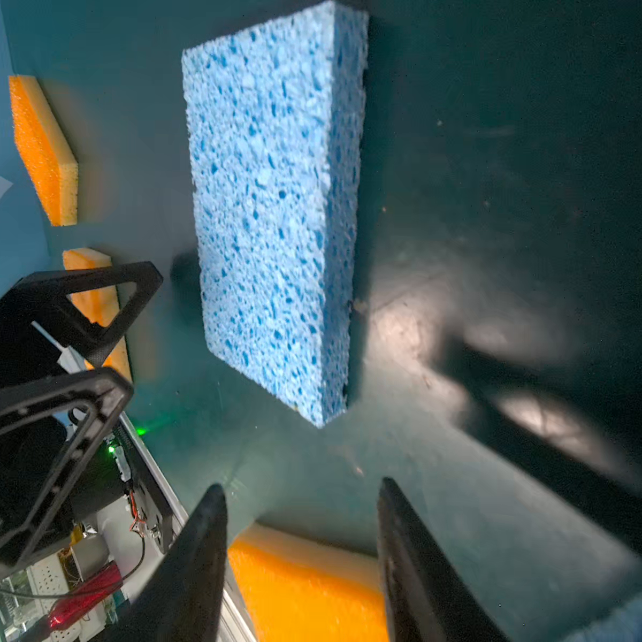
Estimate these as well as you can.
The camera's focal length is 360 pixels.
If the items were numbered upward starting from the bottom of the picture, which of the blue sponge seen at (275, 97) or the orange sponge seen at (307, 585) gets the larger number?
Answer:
the blue sponge
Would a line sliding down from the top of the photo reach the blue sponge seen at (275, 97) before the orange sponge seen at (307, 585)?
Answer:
yes
